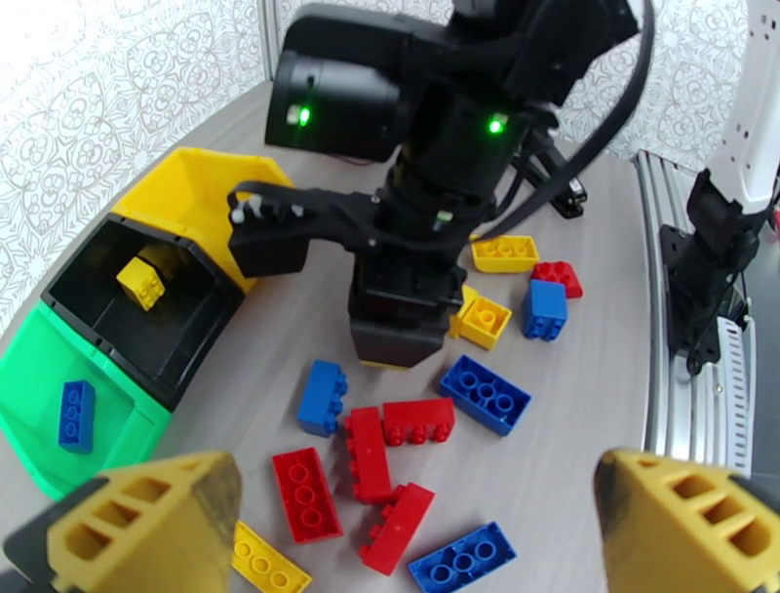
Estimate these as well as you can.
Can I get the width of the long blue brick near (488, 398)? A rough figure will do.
4 cm

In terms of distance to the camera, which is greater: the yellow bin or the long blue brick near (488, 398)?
The yellow bin

